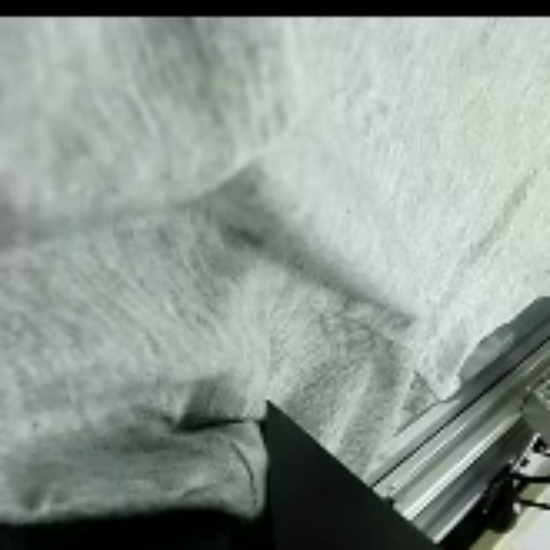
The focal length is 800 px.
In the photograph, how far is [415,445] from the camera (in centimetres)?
41.3

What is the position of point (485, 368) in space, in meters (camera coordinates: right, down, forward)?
(0.118, 0.052, 0.451)

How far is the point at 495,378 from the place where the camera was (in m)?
0.47

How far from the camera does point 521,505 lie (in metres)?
0.66

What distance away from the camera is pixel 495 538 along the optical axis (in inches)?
27.91

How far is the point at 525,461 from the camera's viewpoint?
2.077ft

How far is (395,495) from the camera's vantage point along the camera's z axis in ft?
1.28

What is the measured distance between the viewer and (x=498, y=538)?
711mm

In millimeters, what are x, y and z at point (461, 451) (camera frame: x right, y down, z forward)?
(100, 95, 428)

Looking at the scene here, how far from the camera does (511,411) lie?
0.47 m

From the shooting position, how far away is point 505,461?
601 mm
